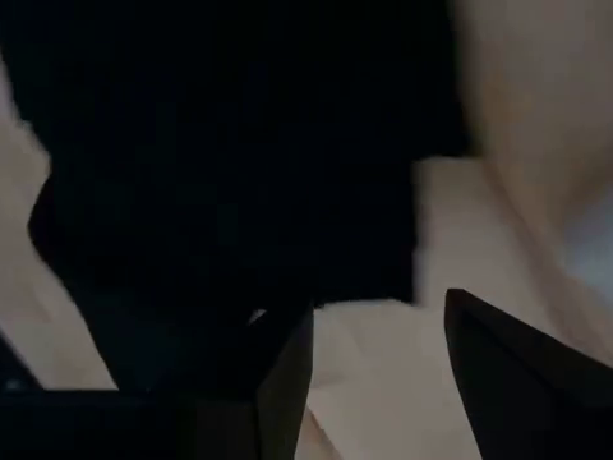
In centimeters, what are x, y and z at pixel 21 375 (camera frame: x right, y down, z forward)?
(-20.7, 10.6, 31.8)

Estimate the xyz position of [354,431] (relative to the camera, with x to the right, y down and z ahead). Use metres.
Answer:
(0.025, 0.104, 0.211)

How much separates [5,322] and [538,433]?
346 millimetres

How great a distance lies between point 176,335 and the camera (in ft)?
0.744

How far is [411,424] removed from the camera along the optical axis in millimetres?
196

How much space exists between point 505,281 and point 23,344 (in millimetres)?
318

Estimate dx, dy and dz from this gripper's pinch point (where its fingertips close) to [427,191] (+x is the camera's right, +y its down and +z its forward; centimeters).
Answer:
(2.7, -3.4, 4.9)

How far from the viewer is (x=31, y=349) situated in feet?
0.995

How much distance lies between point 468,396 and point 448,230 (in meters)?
0.081

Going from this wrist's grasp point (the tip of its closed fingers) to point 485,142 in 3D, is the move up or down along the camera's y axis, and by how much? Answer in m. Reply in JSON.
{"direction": "up", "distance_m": 0.050}

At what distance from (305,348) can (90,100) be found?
0.579ft

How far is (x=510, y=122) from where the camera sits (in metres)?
0.137

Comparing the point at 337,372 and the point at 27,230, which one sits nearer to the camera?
the point at 337,372

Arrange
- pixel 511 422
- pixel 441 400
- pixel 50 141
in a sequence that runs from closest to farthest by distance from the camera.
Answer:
pixel 511 422
pixel 441 400
pixel 50 141

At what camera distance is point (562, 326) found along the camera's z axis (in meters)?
0.152

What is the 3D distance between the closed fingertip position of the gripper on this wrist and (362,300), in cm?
7.7

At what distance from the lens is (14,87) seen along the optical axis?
224 mm

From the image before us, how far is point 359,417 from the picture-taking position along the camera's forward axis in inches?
8.14

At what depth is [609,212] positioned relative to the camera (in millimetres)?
131

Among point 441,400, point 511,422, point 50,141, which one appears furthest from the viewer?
point 50,141

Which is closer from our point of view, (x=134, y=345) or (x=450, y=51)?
(x=450, y=51)

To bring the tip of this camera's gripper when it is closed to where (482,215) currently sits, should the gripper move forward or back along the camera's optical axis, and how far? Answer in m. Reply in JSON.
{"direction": "forward", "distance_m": 0.044}

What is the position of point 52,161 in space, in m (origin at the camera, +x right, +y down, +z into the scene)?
(-0.131, -0.036, 0.227)

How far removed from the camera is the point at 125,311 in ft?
0.774

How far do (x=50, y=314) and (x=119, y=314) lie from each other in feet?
0.246

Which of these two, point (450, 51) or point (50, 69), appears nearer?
point (450, 51)
